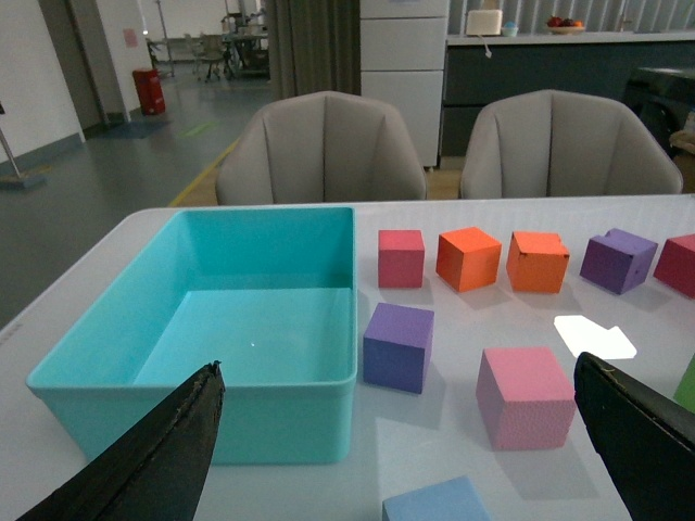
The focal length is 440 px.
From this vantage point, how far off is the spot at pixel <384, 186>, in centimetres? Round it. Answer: 100 cm
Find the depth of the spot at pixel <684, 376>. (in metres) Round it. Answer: 0.39 m
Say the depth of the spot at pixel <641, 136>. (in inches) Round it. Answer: 37 in
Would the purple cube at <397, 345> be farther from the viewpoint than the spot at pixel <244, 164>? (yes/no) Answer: No
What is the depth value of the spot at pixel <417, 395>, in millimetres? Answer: 418 mm
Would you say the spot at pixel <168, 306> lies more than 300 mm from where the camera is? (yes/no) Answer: Yes
